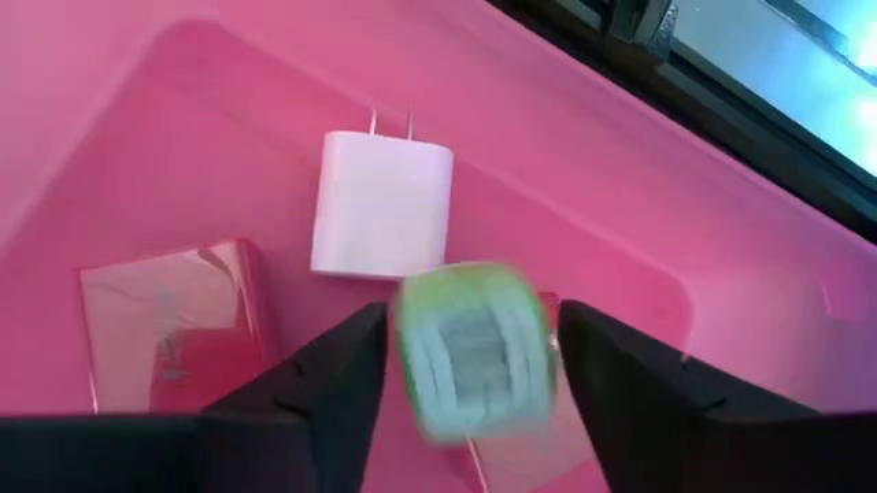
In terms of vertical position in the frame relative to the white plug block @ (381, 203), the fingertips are further down.
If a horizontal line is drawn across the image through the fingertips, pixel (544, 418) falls below it.
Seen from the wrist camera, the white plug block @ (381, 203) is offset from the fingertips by 1 inch to the left.
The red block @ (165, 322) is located 3 inches from the end effector's fingertips.
